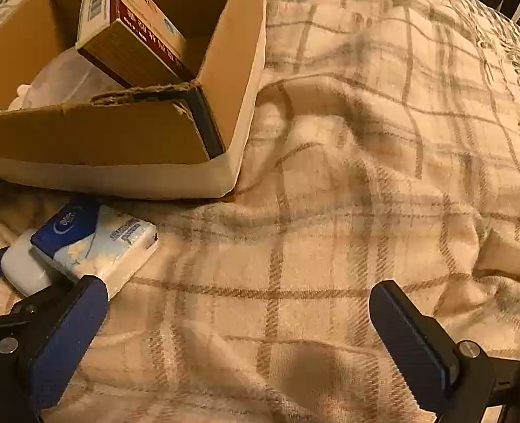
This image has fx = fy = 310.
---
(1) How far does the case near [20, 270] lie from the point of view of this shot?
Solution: 166 millimeters, roughly.
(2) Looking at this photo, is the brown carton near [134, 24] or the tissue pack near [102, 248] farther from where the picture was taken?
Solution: The more distant is the tissue pack.
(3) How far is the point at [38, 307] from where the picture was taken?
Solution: Roughly 143 millimeters.
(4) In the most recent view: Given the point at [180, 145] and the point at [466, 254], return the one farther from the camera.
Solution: It would be the point at [466, 254].
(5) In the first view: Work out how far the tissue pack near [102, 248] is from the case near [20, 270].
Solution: The distance is about 80 millimeters.
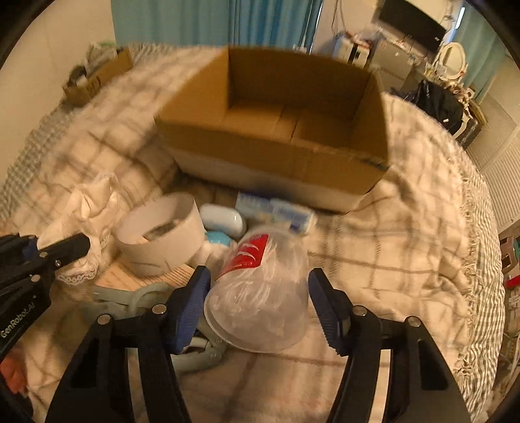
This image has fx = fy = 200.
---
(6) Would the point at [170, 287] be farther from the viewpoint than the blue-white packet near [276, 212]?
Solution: No.
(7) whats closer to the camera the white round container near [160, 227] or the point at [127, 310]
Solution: That's the point at [127, 310].
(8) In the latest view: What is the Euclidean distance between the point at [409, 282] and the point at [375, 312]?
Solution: Straight line: 86 millimeters.
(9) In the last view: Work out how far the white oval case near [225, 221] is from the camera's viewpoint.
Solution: Around 189 millimeters.
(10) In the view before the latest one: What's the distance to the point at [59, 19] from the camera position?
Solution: 232 millimeters, roughly.
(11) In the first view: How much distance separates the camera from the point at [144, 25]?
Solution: Around 145 millimeters.
